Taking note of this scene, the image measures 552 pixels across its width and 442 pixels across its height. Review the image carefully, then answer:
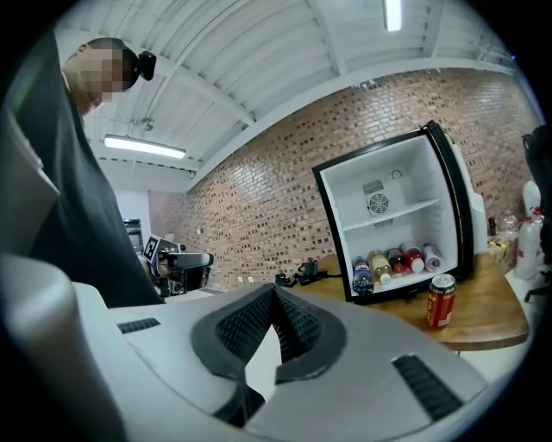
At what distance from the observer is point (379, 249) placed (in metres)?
0.52

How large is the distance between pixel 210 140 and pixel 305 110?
1.94m

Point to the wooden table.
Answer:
(492,316)

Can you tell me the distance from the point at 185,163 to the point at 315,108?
288.4cm

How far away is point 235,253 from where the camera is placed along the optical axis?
2293 millimetres

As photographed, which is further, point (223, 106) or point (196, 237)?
point (196, 237)

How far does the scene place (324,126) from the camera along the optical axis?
1.41 m

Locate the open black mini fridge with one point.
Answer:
[393, 220]

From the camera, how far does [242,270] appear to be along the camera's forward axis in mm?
2245

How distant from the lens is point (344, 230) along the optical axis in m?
0.46

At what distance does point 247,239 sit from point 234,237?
0.33m

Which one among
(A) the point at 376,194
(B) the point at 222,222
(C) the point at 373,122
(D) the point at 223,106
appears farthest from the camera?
(B) the point at 222,222

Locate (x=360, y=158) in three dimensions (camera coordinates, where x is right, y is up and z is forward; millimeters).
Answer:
(292, 208, 385)

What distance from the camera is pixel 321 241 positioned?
152.7 cm

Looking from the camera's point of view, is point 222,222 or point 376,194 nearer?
point 376,194

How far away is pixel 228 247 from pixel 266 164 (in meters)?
1.63

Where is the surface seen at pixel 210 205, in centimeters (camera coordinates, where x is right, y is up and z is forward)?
(-138.0, 26.2, 258.7)

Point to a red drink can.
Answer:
[441,301]

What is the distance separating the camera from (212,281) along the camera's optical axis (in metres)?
2.77

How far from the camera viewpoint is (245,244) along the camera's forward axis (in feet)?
7.09
